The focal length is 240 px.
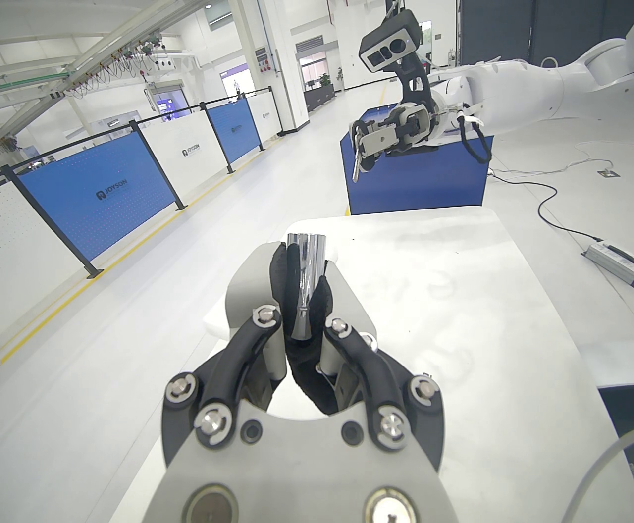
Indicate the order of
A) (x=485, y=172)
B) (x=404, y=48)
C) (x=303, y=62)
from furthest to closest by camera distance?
(x=303, y=62) → (x=485, y=172) → (x=404, y=48)

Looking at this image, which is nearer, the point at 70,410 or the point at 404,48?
the point at 404,48

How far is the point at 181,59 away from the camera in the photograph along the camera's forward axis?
18.314 ft

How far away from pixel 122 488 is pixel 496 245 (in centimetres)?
148.6

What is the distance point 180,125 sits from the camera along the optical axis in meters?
3.373

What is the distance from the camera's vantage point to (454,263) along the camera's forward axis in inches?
19.49

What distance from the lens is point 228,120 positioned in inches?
168.91

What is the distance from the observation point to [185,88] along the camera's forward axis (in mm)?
5786

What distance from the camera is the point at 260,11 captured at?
177.43 inches

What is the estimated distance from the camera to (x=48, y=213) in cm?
206.9

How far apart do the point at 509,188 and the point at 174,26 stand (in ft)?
26.276

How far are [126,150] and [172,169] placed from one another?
2.168ft

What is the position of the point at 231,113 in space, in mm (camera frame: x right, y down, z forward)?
(-1349, -2858, 4354)

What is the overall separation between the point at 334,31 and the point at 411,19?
25.703 feet

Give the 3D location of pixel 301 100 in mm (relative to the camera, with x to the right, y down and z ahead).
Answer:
(-39, -4180, 5877)

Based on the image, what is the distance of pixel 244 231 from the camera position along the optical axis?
2.321 metres

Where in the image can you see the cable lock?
(306, 263)
